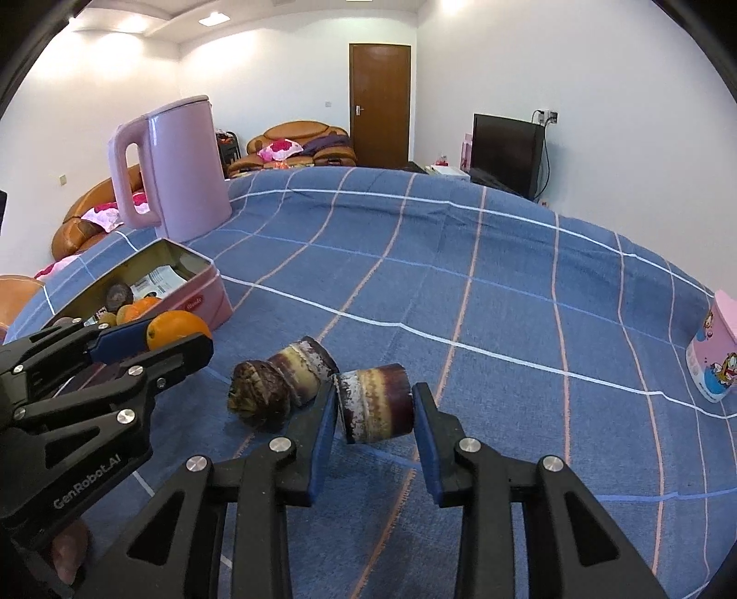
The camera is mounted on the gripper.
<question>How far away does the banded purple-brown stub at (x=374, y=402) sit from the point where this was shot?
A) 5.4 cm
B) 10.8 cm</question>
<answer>B</answer>
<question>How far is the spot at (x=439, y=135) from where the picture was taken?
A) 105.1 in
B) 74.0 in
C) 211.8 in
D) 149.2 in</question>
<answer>A</answer>
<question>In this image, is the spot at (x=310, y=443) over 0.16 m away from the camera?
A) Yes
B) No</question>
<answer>B</answer>
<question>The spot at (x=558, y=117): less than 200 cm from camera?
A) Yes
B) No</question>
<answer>A</answer>
